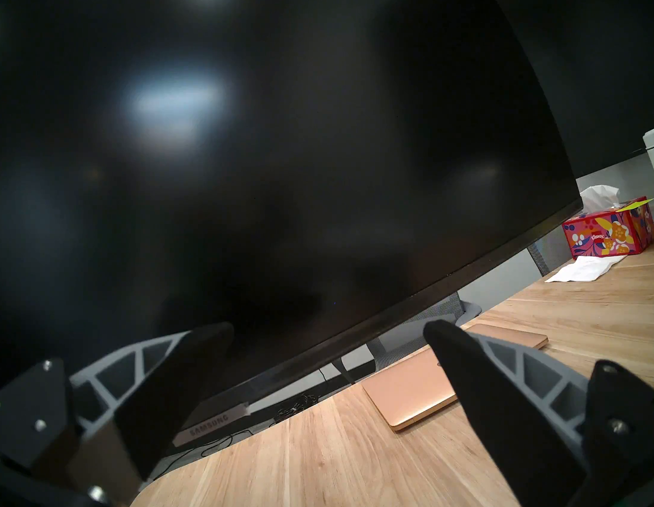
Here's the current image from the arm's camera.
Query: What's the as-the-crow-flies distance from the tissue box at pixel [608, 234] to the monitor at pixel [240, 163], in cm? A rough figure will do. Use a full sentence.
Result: In the real scene, the tissue box at pixel [608, 234] and the monitor at pixel [240, 163] are separated by 93 cm, point to point.
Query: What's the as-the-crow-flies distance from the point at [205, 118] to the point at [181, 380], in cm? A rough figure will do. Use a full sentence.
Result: In the real scene, the point at [205, 118] and the point at [181, 380] are separated by 14 cm, point to point.
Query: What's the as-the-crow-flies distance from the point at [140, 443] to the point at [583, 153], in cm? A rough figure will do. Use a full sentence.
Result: In the real scene, the point at [140, 443] and the point at [583, 153] are separated by 145 cm, point to point.
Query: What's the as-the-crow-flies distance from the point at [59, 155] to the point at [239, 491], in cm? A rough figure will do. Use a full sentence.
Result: In the real scene, the point at [59, 155] and the point at [239, 491] are separated by 48 cm, point to point.
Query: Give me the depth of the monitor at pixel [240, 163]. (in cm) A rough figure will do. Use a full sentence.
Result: Looking through the camera, the monitor at pixel [240, 163] is about 16 cm away.
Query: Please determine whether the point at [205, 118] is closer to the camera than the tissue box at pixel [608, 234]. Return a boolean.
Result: True
